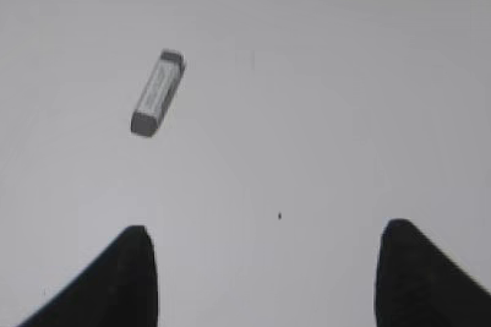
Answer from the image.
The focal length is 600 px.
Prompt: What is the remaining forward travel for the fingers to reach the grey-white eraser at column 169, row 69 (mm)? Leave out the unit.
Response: 281

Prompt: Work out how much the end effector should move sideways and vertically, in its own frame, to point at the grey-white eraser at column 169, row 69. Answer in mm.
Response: left 61, down 44

